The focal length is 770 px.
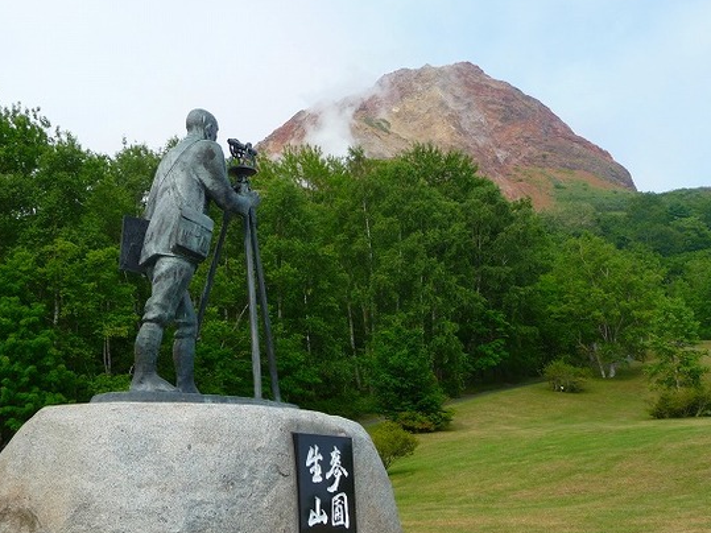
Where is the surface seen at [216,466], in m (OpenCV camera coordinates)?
(-0.98, 1.42, 5.45)

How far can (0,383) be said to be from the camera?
22.1 metres

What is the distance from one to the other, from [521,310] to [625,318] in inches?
238

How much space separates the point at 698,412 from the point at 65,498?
30.9 m

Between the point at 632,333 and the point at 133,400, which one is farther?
the point at 632,333

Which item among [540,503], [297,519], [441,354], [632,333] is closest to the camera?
[297,519]

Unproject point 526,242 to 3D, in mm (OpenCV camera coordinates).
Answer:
(10199, -1450, 46140)

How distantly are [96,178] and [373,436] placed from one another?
15.5 metres

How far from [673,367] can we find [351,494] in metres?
33.7

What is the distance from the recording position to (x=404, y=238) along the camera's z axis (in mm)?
39866

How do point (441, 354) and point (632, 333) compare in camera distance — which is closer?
point (441, 354)

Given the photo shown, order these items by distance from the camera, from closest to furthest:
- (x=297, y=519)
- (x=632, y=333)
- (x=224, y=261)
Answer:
1. (x=297, y=519)
2. (x=224, y=261)
3. (x=632, y=333)

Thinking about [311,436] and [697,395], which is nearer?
[311,436]

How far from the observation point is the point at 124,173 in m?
31.6

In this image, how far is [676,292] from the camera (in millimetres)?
59473

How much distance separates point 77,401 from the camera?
2368 centimetres

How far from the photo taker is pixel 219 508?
5366mm

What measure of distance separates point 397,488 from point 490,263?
26616 mm

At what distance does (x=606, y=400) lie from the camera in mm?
40337

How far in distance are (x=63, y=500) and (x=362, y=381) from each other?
108 feet

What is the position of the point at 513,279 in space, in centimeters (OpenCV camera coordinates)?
(926, 73, 4535)

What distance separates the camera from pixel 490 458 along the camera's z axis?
23.4m

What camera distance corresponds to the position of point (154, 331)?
649 cm
